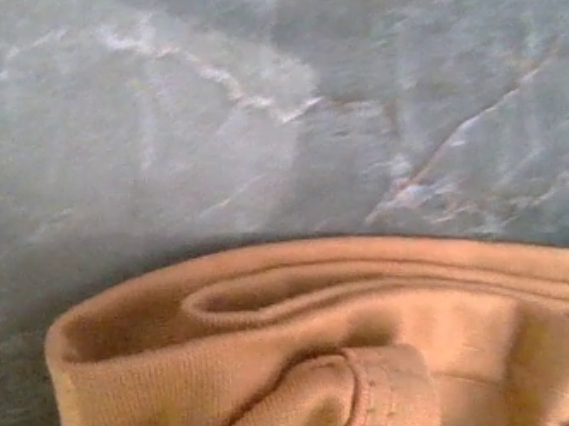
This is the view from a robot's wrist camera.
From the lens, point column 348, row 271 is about 4 inches away.
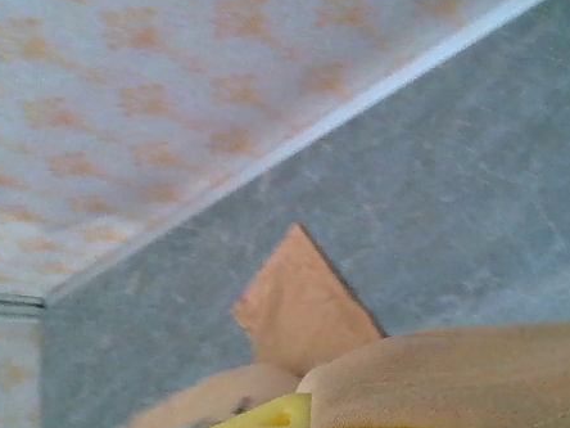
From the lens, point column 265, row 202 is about 24 inches away.
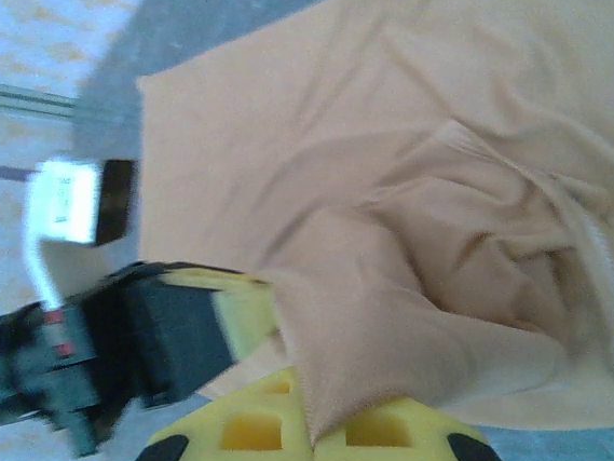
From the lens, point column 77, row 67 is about 27 inches away.
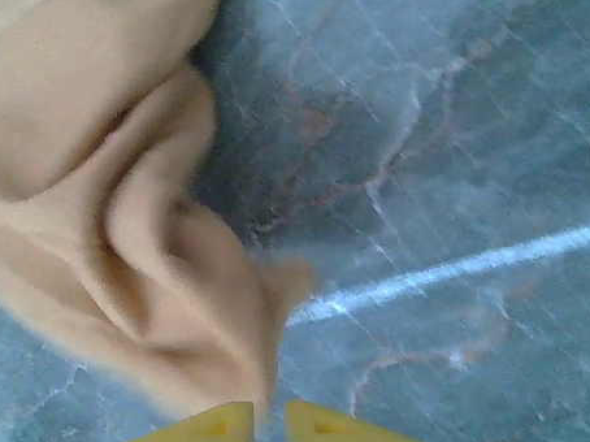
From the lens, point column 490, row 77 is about 5 inches away.
